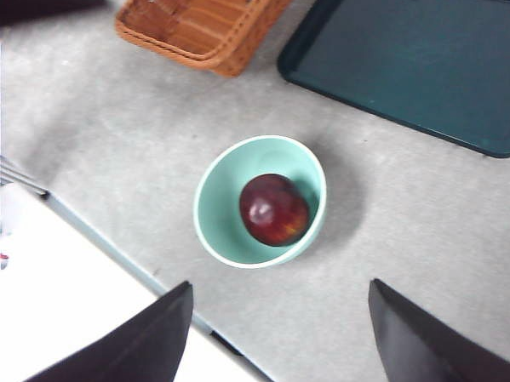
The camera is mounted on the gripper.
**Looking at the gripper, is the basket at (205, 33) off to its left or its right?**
left

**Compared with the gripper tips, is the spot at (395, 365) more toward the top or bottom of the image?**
bottom

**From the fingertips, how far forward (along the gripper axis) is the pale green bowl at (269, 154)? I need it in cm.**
24.9 cm

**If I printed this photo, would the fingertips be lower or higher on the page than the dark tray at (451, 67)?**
lower

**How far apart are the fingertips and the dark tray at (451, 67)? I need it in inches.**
12.8 in

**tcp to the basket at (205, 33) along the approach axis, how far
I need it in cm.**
42.8 cm

